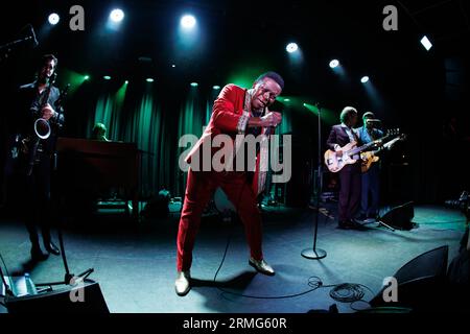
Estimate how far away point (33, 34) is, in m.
1.97
